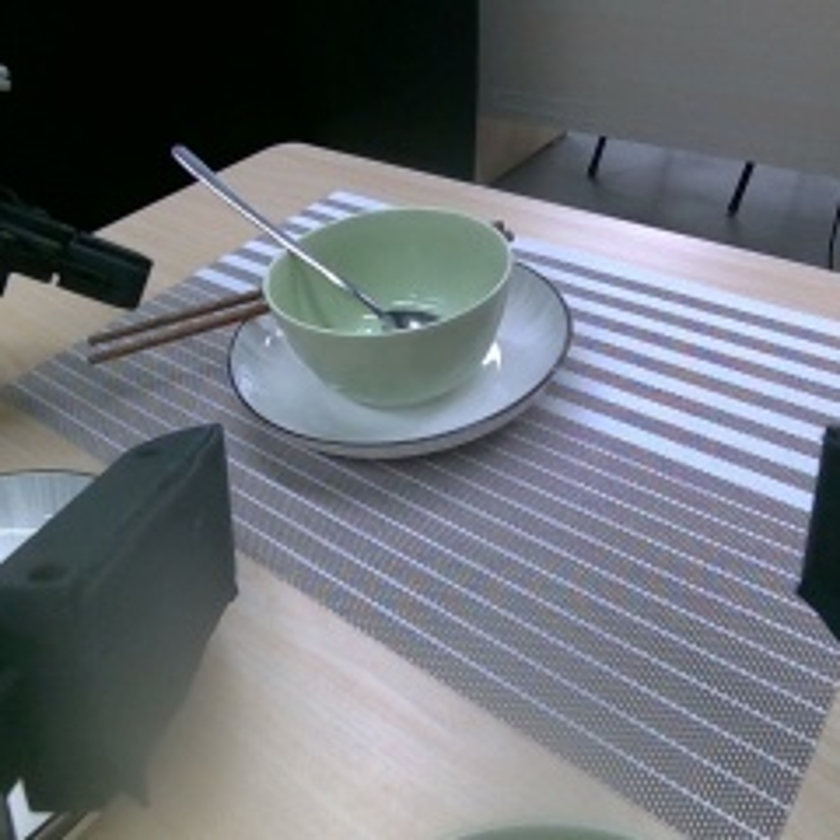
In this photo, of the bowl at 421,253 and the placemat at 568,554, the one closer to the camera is the placemat.
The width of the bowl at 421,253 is 12cm.
